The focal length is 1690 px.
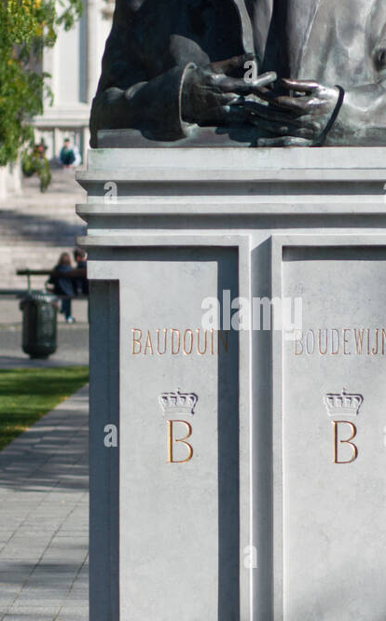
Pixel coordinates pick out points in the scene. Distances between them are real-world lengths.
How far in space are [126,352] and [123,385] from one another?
4.2 inches

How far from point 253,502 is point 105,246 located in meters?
0.95

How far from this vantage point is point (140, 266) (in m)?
5.47

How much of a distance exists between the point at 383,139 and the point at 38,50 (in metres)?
17.1

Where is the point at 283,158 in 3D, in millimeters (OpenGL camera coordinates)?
(291, 484, -5412)

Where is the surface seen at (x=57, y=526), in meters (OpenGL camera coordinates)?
(-0.87, -1.39, -10.88)

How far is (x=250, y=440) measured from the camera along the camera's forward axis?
213 inches

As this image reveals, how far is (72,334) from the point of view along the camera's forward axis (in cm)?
3020

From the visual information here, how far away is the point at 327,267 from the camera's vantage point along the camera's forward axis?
5459mm

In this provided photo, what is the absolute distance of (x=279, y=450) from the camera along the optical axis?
5.42 m

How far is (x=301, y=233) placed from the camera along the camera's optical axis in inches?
214

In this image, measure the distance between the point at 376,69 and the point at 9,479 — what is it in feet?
25.5

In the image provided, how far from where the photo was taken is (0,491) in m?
12.4

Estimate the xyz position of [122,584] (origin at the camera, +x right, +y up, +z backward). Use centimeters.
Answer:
(-23, -89, -547)

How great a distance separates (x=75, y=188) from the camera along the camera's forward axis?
45.4m

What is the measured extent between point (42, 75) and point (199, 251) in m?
16.4

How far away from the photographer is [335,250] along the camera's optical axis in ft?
17.9

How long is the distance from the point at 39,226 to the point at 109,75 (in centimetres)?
3744
